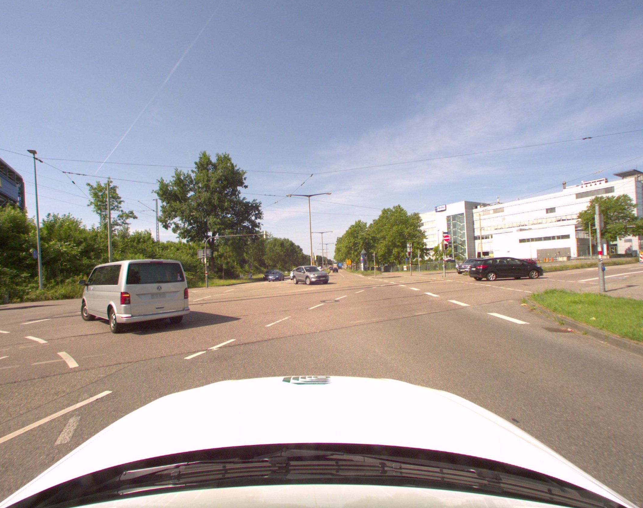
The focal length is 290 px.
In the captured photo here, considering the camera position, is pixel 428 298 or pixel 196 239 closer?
pixel 428 298

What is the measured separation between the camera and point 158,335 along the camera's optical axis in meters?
7.15

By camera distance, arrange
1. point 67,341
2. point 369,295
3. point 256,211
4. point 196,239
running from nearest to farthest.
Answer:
point 67,341, point 369,295, point 196,239, point 256,211

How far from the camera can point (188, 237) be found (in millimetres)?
46799

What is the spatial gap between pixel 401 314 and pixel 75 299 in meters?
22.6

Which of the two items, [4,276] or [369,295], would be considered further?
[4,276]

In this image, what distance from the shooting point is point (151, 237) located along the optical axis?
151 feet

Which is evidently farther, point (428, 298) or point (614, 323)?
point (428, 298)

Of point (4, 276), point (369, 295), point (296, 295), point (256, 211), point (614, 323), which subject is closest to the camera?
point (614, 323)

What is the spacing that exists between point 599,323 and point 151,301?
9923 mm

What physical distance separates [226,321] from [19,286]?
2028 centimetres

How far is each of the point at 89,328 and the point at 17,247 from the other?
63.5 ft

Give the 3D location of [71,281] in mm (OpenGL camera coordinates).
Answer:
(-18742, -2053, -20614)

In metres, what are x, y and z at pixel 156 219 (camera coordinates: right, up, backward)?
(-26.77, 5.50, -45.67)

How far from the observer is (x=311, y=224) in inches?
1372

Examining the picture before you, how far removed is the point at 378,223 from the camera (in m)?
76.3

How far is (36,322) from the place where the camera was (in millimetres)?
9791

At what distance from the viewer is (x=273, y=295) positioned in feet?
54.3

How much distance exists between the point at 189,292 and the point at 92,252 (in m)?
28.2

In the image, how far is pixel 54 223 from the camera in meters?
26.7

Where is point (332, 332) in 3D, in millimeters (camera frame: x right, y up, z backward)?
(243, -1832, -6886)

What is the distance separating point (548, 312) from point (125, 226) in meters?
42.7

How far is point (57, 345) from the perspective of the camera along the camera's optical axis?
631 centimetres
